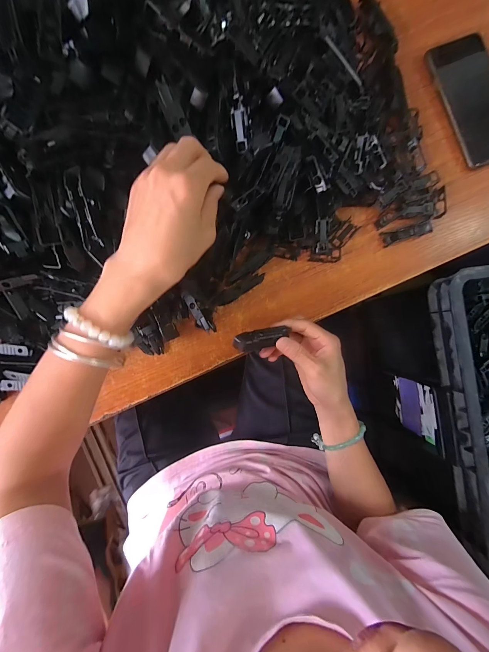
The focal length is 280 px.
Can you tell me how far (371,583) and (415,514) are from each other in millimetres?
160

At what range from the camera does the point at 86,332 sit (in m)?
0.207

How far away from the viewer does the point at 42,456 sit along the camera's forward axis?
0.219 m

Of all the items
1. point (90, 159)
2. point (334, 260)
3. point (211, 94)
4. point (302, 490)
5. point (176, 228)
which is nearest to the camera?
point (176, 228)

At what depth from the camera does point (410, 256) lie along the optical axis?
36.6cm

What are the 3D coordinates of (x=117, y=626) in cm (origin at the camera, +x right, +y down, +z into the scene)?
(-9.2, 21.8, 20.3)

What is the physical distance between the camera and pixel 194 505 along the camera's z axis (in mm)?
359

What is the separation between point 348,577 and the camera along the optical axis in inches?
8.57

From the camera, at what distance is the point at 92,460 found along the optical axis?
88.5cm

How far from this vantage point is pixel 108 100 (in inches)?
9.92

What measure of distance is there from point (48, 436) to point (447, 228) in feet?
1.623

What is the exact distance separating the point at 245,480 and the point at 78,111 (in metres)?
0.458

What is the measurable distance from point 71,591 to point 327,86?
50.0 cm

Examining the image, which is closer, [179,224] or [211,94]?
[179,224]

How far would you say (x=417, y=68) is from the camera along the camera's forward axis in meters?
0.376

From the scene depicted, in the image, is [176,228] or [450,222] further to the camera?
[450,222]

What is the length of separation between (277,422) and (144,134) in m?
0.419

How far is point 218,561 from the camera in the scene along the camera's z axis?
0.234m

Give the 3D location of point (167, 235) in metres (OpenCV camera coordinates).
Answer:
(-0.055, -0.065, 0.200)

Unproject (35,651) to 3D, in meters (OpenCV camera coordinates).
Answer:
(-0.119, 0.185, 0.160)

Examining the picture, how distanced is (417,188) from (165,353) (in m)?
0.381

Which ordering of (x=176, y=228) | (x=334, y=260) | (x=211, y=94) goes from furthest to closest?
(x=334, y=260), (x=211, y=94), (x=176, y=228)
